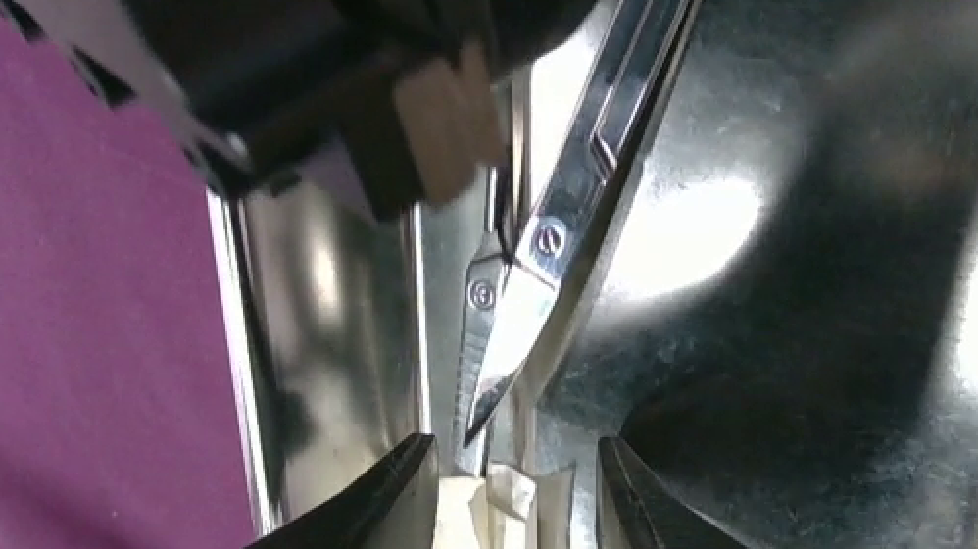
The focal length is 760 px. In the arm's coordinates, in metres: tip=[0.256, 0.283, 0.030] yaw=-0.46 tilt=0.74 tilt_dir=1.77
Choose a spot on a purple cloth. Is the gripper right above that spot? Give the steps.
Purple cloth: at (85, 469)
Going straight down, the gripper lands at: (545, 435)
Offset right in the picture: about -0.180 m
Offset up in the picture: about -0.050 m
Picture right, in the arm's axes = (cos(yaw), sin(yaw)) = (cos(-0.46), sin(-0.46)) = (0.896, -0.444)
Picture up, in the arm's axes = (-sin(yaw), cos(yaw)) = (0.444, 0.896)
Move = offset right * picture right + offset up * picture up = -0.180 * (0.896, -0.444) + (-0.050) * (0.444, 0.896) = (-0.183, 0.035) m
New position = tip + move = (0.256, 0.283) + (-0.183, 0.035) = (0.073, 0.318) m
Length of the move = sqrt((-0.183)^2 + 0.035^2) = 0.186 m
Lined up (within 0.02 m)? 0.186 >= 0.02, so no
